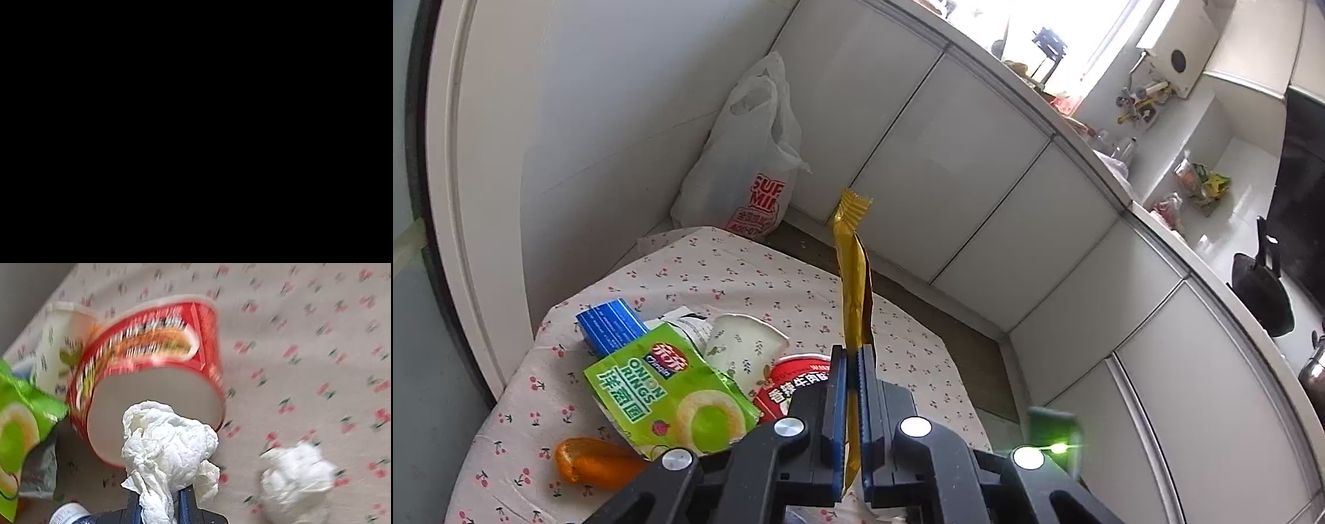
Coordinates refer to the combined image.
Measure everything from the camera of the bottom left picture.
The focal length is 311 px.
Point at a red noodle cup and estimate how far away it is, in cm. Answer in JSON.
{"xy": [154, 367], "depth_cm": 16.2}
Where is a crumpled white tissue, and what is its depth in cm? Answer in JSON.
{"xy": [169, 447], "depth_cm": 12.3}
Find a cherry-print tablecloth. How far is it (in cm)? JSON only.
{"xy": [365, 337], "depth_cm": 21.2}
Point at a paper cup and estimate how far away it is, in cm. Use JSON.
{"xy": [58, 347], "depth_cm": 21.3}
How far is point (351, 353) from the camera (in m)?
0.211
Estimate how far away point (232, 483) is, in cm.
20.3
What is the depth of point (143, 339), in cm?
18.2
